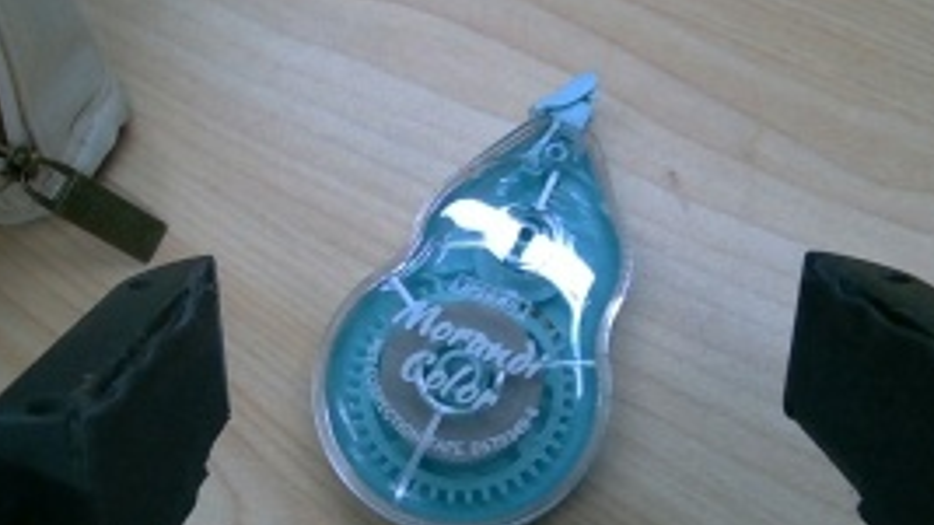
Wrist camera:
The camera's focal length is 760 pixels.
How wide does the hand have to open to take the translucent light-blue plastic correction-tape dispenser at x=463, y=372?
45mm.

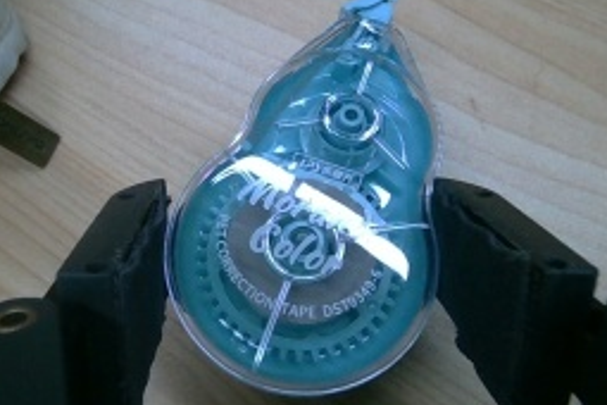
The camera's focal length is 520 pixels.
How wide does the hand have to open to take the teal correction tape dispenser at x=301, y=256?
41mm.

